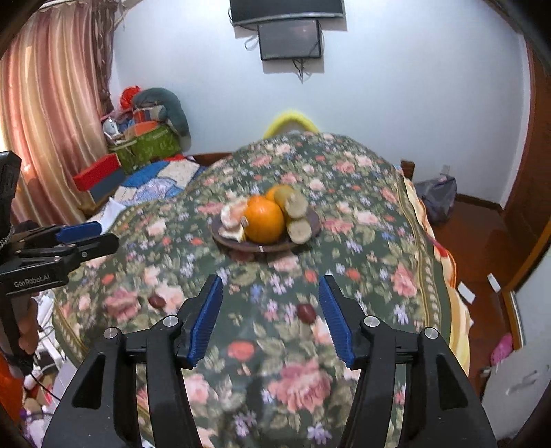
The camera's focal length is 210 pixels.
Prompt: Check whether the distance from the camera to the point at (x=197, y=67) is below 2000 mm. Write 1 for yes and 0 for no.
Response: 1

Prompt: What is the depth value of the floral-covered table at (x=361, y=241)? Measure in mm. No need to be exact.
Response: 333

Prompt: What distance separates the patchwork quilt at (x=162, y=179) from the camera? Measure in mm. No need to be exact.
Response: 965

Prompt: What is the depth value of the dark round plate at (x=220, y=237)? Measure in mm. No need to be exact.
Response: 336

